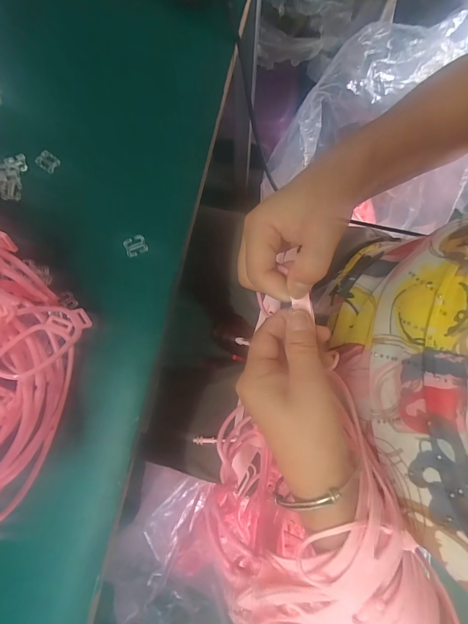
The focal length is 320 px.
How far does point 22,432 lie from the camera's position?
0.216 m

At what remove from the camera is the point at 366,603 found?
0.594 ft

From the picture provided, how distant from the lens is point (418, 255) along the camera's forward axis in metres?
0.253

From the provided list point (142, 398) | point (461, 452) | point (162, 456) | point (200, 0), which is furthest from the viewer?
point (142, 398)

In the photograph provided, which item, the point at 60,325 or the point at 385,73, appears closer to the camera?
the point at 60,325

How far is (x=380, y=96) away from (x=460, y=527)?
0.545 metres

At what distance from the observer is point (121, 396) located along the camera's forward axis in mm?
876

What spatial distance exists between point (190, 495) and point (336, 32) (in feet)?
2.570

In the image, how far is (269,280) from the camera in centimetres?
22.6

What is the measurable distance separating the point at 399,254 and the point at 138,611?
0.720 metres

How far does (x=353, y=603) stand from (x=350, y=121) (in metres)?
0.613

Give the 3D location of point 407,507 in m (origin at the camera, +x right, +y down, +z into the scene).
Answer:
(0.121, 0.136, 0.222)

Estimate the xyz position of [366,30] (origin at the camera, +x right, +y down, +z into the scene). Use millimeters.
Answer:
(181, -384, 436)

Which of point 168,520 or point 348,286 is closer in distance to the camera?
point 348,286

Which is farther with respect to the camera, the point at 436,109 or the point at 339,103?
the point at 339,103

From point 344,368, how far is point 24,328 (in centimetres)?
27.6

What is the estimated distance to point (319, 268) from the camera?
8.03 inches

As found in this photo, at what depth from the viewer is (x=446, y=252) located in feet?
0.762

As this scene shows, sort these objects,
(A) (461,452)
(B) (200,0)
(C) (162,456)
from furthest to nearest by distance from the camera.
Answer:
(C) (162,456), (B) (200,0), (A) (461,452)

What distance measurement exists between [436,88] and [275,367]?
10.05 inches

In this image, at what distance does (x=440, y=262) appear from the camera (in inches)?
9.16

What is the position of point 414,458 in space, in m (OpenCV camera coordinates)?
(0.122, 0.099, 0.215)

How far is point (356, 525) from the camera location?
18.2 centimetres
